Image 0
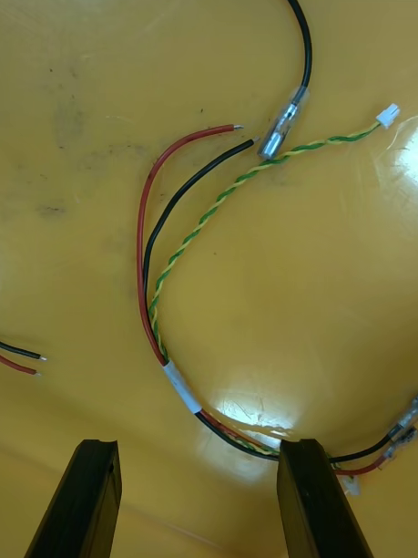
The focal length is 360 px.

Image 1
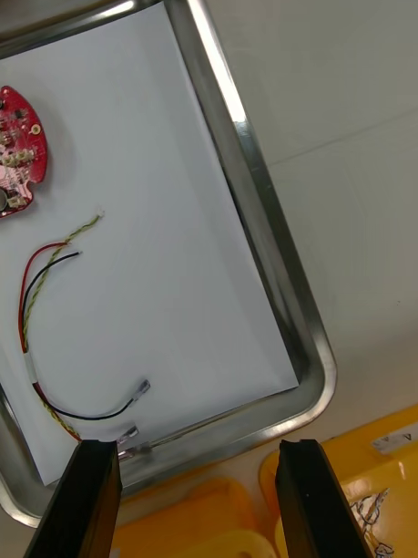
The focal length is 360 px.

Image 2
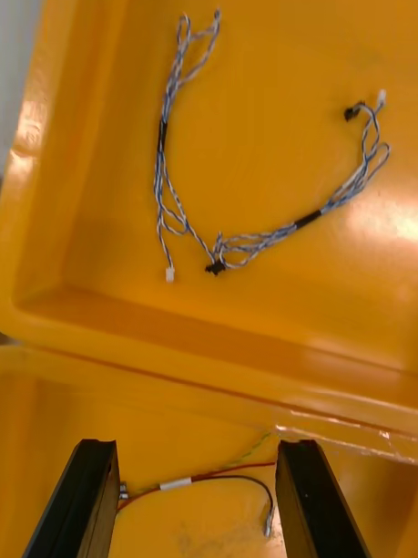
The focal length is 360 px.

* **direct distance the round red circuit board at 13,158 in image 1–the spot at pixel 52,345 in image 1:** 134 millimeters.
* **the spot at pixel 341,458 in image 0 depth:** 148 millimeters.
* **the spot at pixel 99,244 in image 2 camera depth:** 242 millimeters.
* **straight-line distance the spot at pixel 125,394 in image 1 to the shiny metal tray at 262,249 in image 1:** 151 millimeters.
